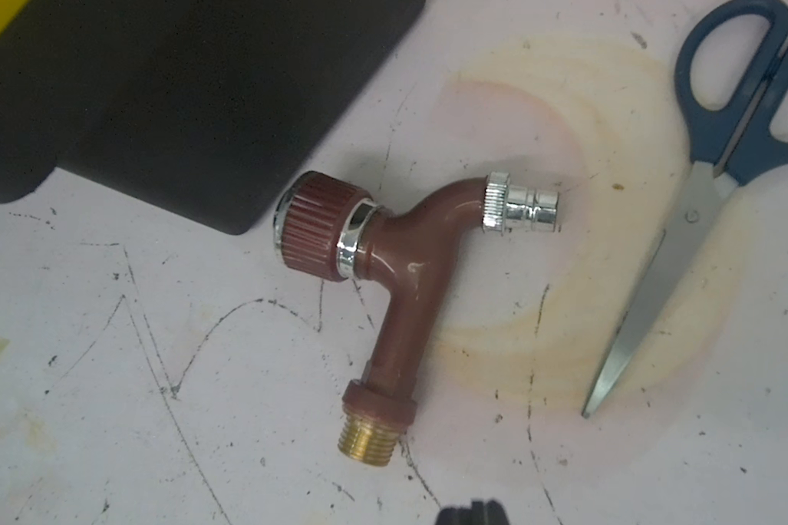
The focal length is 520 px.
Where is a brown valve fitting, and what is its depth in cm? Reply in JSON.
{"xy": [336, 237], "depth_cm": 19.3}
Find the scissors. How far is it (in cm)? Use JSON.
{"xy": [735, 144], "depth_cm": 19.8}
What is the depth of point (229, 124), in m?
0.19
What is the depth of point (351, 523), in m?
0.20
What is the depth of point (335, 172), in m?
0.24
